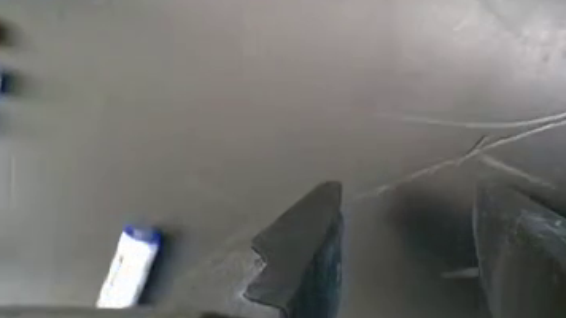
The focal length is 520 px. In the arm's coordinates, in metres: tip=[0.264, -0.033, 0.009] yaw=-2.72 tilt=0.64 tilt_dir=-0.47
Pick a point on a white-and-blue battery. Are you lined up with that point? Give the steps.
White-and-blue battery: at (140, 239)
Where the gripper would land if lowered straight down: (426, 201)
Offset right in the picture ≈ -0.080 m
Offset up in the picture ≈ -0.011 m
Picture right, in the arm's axes = (cos(yaw), sin(yaw)) = (cos(-2.72), sin(-2.72)) = (-0.912, -0.409)
Picture up, in the arm's axes = (-sin(yaw), cos(yaw)) = (0.409, -0.912)
Move = offset right × picture right + offset up × picture up = -0.080 × (-0.912, -0.409) + (-0.011) × (0.409, -0.912) = (0.068, 0.043) m
Target = tip + move = (0.264, -0.033) + (0.068, 0.043) = (0.332, 0.010) m
Length of the move = √(0.068² + 0.043²) = 0.080 m
Lined up (within 0.02 m)? 0.080 ≥ 0.02, so no
